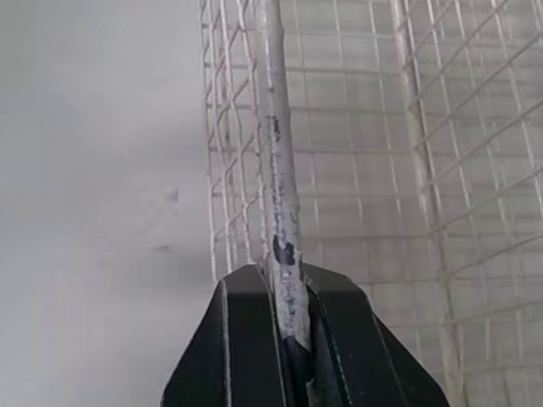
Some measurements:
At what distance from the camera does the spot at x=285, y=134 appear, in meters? Looks like 0.081 meters.
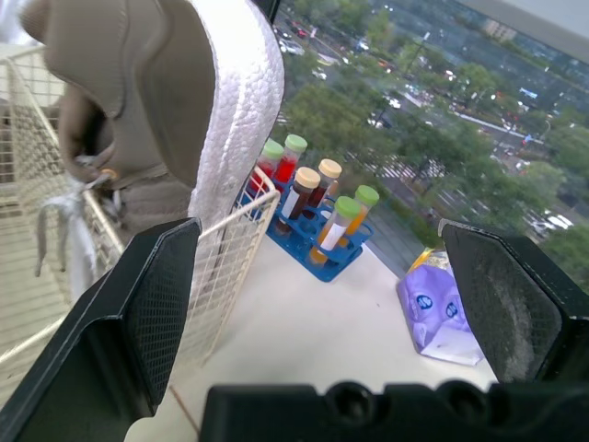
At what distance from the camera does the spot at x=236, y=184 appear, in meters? Looks like 0.209 meters.
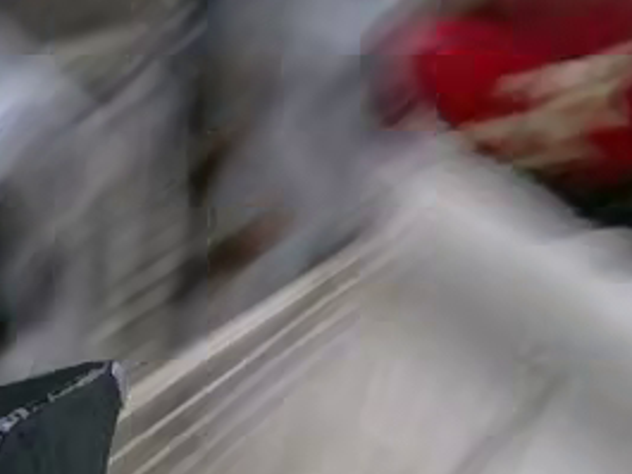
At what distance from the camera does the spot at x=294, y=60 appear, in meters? Looks like 0.265 meters.
